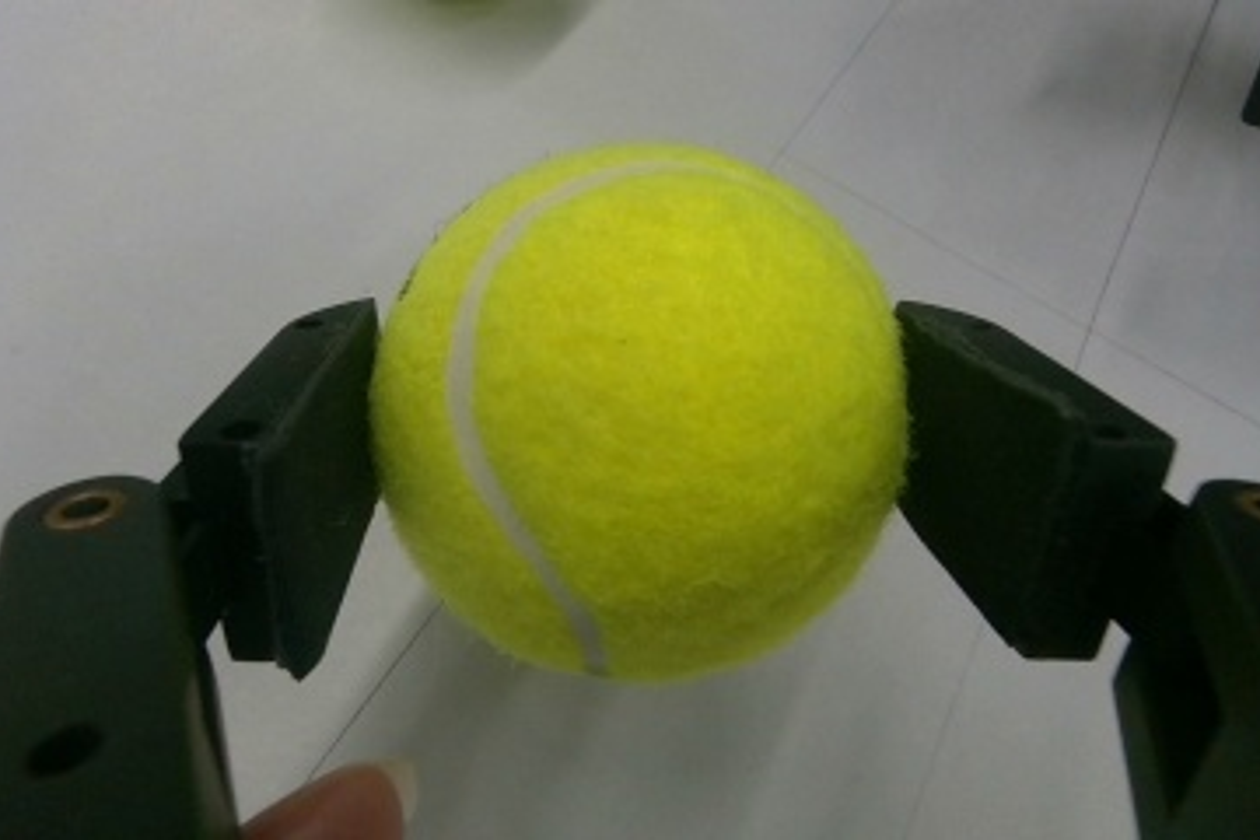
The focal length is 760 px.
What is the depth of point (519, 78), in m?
0.208
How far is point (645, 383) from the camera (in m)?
0.080
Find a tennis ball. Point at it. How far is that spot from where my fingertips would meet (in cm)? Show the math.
Where the fingertips would meet: at (618, 387), depth ≈ 10.8 cm
Tennis ball: at (642, 425), depth ≈ 8.0 cm
Forward = object depth - fingertip depth = 8.0 - 10.8 = -2.8 cm
Right of the fingertips ≈ 0.1 cm
Down from the fingertips ≈ 0.5 cm
Total distance = √(forward² + right² + down²) = √((-2.8)² + 0.1² + 0.5²) = 2.8 cm
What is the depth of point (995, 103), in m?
0.234
